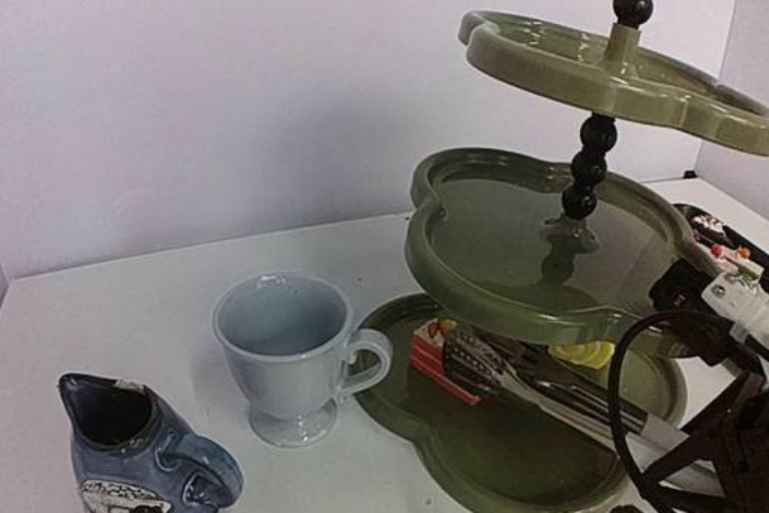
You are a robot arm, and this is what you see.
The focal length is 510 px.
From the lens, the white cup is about 35.0 centimeters away.
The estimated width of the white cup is 10.4 centimeters.
